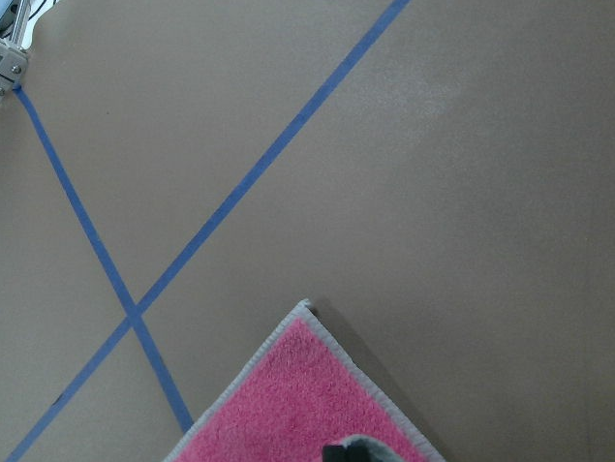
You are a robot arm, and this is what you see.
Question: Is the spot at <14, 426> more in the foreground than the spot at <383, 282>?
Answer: No.

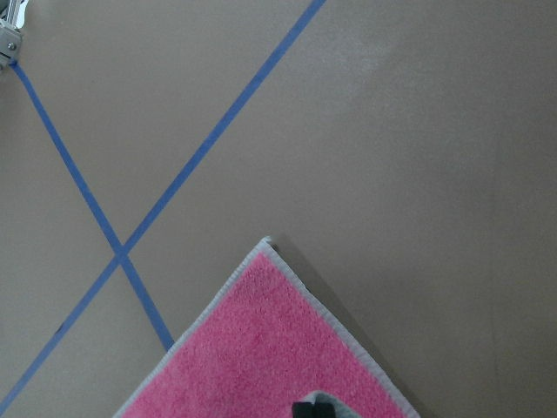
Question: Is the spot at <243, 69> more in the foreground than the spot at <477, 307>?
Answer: No.

